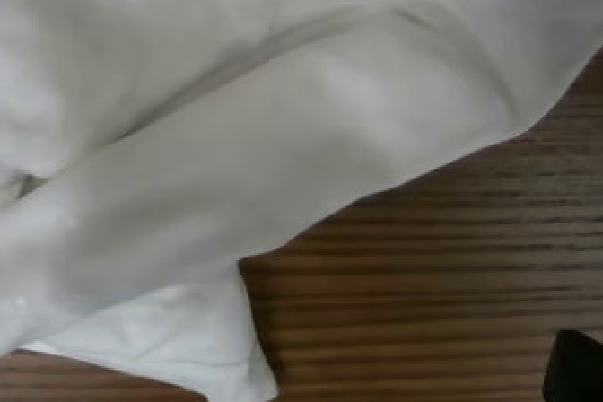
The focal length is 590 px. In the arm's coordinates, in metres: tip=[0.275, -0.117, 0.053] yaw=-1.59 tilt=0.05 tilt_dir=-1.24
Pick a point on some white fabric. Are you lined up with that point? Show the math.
White fabric: at (207, 24)
Spot straight below the gripper: (257, 227)
Error right in the image ≈ -0.011 m
Error up in the image ≈ 0.042 m
Image right, in the arm's axes = (cos(yaw), sin(yaw)) = (cos(-1.59), sin(-1.59)) = (-0.019, -1.000)
Image up, in the arm's axes = (-sin(yaw), cos(yaw)) = (1.000, -0.019)
Move = error right × image right + error up × image up = -0.011 × (-0.019, -1.000) + 0.042 × (1.000, -0.019) = (0.042, 0.010) m
Goal = tip + move = (0.275, -0.117) + (0.042, 0.010) = (0.317, -0.107) m
Length of the move = √(0.042² + 0.010²) = 0.043 m
Lined up (within 0.02 m)? 0.043 ≥ 0.02, so no
